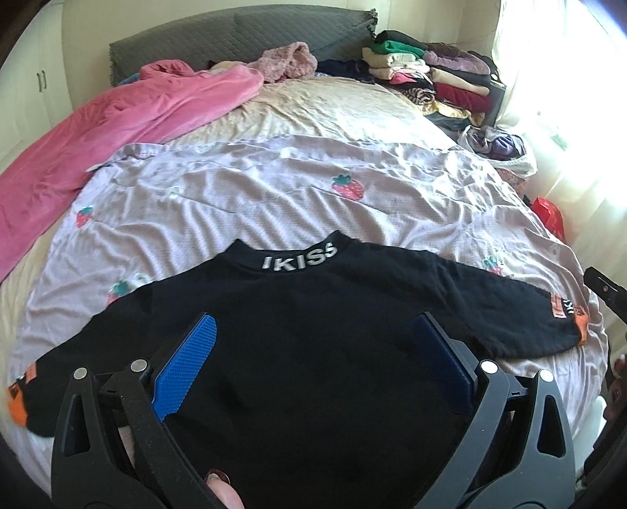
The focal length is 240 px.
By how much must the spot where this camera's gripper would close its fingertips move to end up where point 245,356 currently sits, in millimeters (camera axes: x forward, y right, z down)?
(84, -67, 71)

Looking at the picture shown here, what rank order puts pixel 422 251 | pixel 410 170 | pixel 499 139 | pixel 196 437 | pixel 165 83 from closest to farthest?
pixel 196 437, pixel 422 251, pixel 410 170, pixel 165 83, pixel 499 139

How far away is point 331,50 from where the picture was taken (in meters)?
1.339

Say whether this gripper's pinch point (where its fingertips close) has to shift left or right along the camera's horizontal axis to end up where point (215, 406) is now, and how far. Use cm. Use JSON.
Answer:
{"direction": "left", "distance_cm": 9.2}

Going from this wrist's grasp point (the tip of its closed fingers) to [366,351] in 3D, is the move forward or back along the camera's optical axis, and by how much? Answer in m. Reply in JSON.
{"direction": "forward", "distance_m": 0.096}

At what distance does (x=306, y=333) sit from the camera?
0.236 meters

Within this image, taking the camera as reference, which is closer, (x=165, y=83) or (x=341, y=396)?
(x=341, y=396)

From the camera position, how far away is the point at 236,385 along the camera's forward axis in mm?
196

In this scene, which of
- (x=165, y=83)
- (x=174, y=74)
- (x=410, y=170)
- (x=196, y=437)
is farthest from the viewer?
(x=174, y=74)

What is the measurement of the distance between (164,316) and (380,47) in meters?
1.871

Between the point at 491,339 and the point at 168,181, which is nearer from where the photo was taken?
the point at 491,339

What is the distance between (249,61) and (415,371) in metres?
1.954

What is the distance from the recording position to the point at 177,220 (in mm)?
327

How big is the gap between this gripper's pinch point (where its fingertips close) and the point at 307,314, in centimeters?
12.5

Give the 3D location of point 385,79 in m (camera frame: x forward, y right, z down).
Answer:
(1.237, 0.474, -1.111)

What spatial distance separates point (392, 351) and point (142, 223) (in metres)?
0.405

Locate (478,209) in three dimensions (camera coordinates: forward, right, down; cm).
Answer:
(39.6, 33.1, -8.1)

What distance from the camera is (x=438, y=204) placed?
1.277 feet

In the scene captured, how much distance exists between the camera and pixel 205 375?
198 millimetres

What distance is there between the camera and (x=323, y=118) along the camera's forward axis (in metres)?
0.700

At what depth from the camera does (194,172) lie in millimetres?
395

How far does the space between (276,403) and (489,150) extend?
1.597 metres

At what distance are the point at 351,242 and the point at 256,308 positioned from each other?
0.148 meters

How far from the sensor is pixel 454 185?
45.3 centimetres

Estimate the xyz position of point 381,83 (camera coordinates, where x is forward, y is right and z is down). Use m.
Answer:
(1.310, 0.463, -1.124)

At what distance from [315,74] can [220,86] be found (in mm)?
909

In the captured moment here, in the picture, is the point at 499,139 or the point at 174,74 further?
the point at 499,139
